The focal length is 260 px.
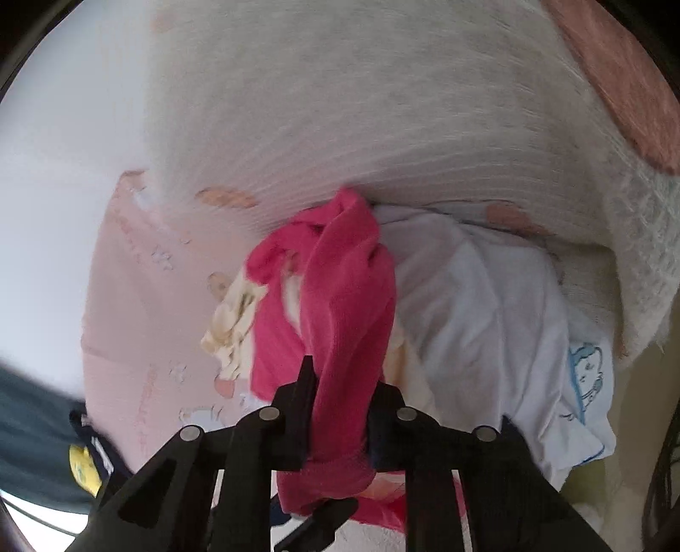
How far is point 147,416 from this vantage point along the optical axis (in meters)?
0.41

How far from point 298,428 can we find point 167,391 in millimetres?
515

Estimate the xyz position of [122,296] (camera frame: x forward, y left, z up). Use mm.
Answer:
(398, 442, -8)

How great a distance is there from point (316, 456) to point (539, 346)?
5.20 inches

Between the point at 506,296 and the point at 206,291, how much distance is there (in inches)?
18.29

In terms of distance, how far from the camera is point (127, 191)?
14.61 inches

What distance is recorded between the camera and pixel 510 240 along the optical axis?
0.13m

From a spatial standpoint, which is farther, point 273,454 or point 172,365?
point 172,365

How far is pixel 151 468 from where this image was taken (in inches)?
1.83

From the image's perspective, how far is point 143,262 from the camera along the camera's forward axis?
40.9cm

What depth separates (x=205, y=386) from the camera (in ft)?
1.46

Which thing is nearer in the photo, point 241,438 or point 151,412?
point 241,438

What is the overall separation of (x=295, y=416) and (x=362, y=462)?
0.03 meters

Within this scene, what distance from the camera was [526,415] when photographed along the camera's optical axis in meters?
0.11

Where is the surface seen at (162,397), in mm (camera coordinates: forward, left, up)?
(420, 369, -219)

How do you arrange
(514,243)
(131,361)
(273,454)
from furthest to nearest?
(131,361) → (514,243) → (273,454)

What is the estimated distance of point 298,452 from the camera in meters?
0.07
